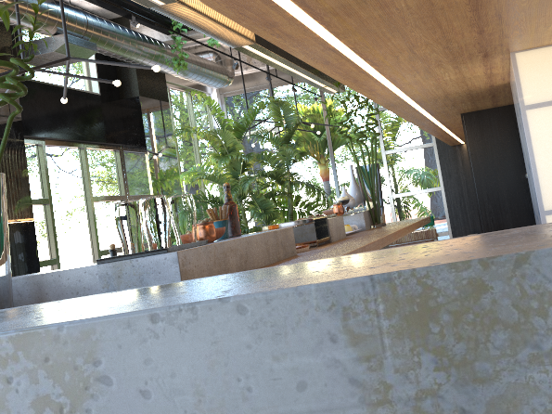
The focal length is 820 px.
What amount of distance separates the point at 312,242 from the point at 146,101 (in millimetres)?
7496

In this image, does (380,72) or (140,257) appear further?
(380,72)

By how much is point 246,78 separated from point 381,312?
1528 centimetres

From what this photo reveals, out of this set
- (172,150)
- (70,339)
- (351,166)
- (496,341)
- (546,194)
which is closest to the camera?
(496,341)

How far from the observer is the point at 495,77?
19.6 feet

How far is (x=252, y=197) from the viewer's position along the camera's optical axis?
11.7 meters

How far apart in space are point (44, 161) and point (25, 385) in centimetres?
958

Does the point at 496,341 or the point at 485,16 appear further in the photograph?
the point at 485,16

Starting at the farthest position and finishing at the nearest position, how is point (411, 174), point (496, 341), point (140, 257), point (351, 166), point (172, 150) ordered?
point (411, 174) → point (172, 150) → point (351, 166) → point (140, 257) → point (496, 341)

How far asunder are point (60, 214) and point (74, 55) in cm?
213

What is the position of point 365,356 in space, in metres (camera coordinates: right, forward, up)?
(0.07, 0.64, -0.11)

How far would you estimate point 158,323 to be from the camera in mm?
681

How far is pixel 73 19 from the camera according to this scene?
8.80 m

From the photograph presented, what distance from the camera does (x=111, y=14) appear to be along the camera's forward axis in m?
11.6

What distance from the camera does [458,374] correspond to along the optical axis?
62 centimetres

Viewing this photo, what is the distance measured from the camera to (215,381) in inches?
26.3

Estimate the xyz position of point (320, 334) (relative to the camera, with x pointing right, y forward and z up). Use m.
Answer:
(0.04, 0.64, -0.10)

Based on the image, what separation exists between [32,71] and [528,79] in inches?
122

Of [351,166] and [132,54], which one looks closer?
[351,166]

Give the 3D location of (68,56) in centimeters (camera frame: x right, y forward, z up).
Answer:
(-173, 703, 127)

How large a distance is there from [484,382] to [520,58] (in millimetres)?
4597

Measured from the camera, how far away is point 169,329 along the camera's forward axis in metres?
0.68

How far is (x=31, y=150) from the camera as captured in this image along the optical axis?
9820 mm
